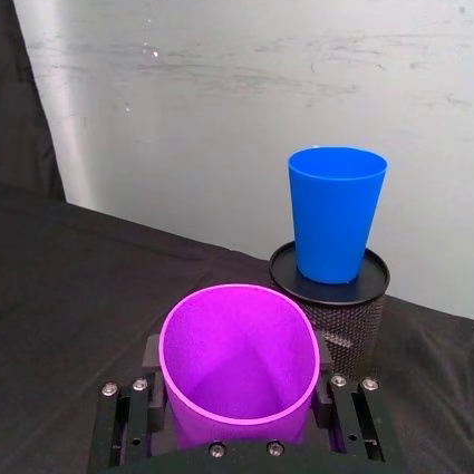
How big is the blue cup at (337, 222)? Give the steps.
Real size ≈ 9.6 cm
Opposite edges: (337, 147), (337, 283)
Apparent size = 283 - 147 = 136 px
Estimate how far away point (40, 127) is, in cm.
93.3
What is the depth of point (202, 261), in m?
0.502
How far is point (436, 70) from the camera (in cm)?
59.2
